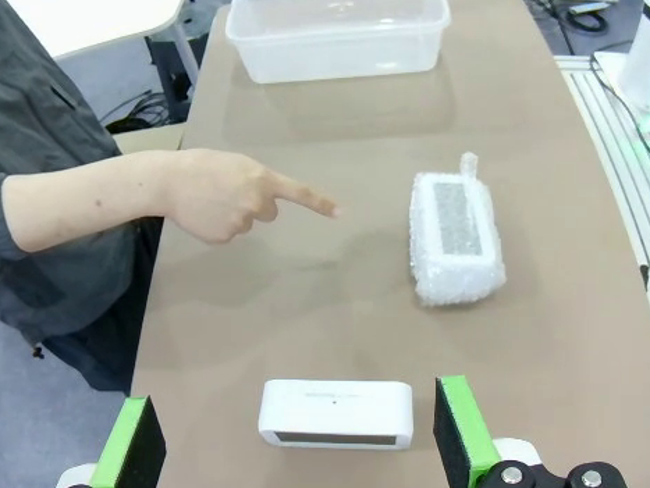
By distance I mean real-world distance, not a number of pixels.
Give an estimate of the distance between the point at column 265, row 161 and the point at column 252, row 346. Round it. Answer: 27 centimeters
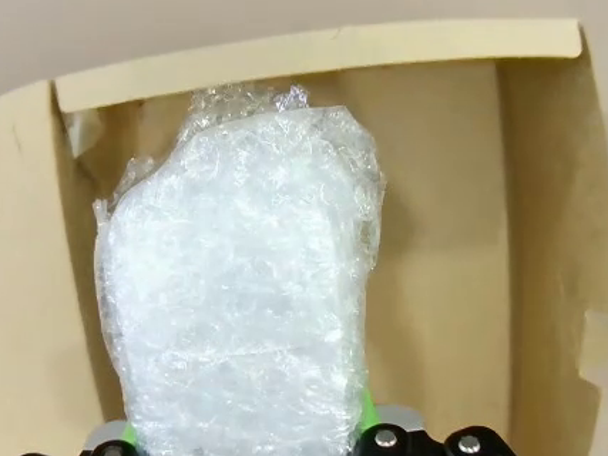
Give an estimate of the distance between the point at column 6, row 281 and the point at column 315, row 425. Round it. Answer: 13 centimeters
